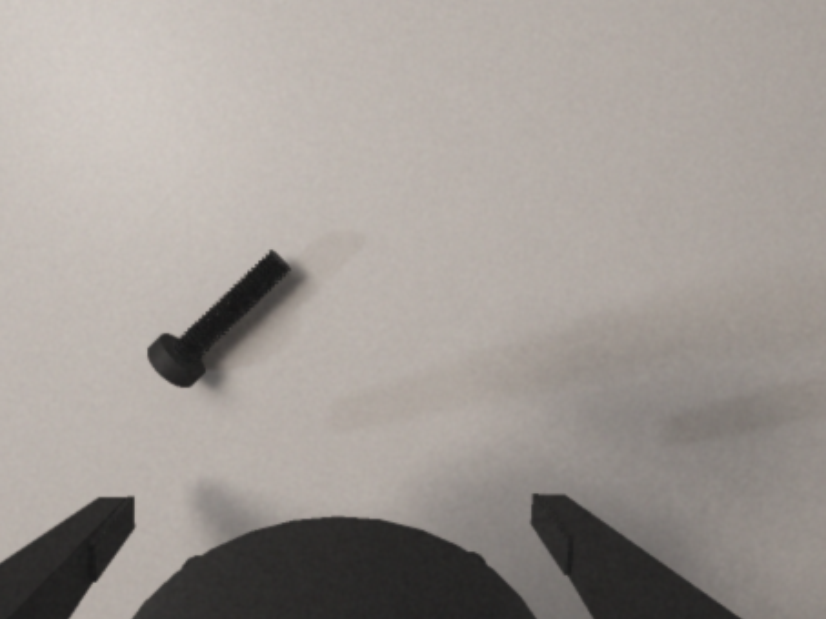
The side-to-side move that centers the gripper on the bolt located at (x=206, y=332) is 3 centimeters to the left.
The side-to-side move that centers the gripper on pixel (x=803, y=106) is 13 centimeters to the right.
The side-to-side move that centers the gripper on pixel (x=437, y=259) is 3 centimeters to the right.
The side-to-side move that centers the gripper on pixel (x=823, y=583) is 14 centimeters to the right.
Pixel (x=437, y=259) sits 15 centimeters from the camera.
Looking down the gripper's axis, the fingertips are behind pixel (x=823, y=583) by 2 centimeters.
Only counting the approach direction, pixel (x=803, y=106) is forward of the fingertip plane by 2 centimeters.
